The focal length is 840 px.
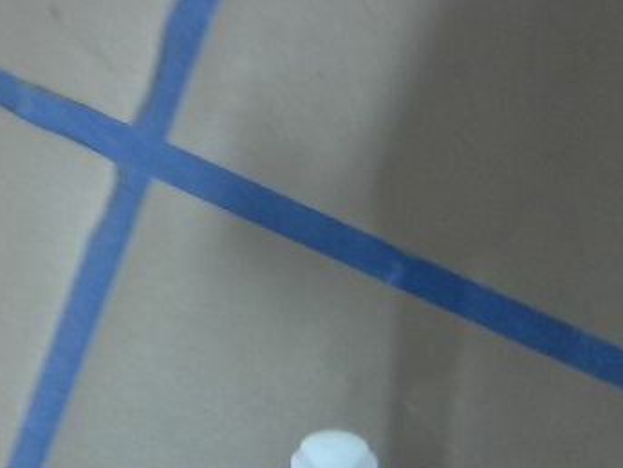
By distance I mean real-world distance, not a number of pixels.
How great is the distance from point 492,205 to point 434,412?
0.191ft

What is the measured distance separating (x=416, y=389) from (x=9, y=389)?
4.42 inches

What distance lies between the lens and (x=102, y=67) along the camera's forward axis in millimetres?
203

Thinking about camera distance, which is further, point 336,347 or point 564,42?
point 336,347

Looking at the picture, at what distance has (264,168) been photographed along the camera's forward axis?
0.683ft

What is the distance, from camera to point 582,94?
0.651 feet

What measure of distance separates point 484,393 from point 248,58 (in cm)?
10.5

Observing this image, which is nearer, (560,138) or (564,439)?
(560,138)

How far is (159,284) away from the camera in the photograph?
0.219m

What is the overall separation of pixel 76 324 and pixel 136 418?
31mm

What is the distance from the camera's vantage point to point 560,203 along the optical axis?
8.12 inches

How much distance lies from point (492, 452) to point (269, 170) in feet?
0.316

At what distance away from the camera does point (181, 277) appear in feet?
0.715

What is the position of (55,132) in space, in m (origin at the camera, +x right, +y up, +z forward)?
(-0.065, 0.026, 0.209)

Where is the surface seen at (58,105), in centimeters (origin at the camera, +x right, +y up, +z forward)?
(-6.3, 3.2, 20.6)

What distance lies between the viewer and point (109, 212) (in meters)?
0.214

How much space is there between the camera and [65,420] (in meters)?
0.232

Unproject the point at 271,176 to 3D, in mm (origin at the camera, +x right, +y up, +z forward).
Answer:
(-10, 14, 208)

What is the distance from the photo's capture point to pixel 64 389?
229 millimetres
